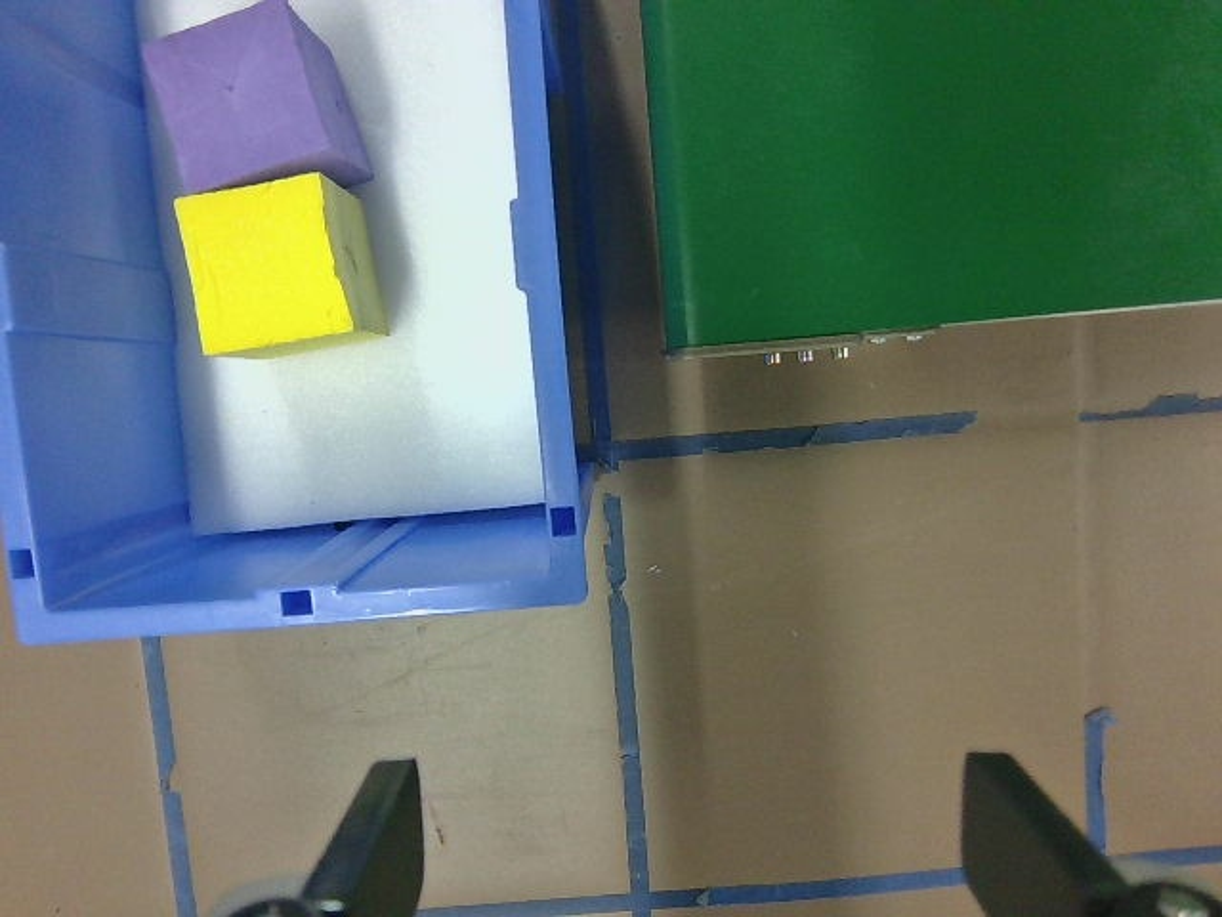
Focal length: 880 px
1. Suppose the image is mirrored top-to-bottom; is the white foam then positioned lower in it than the square purple foam block seen at (249, 86)?
No
2. Which half of the frame is the better place to drop a tool that must not touch the white foam, left or right?
Right
3. If this image were split down the middle into two tiles, which tile would lack the yellow block seen at (277, 249), left or right?
Right
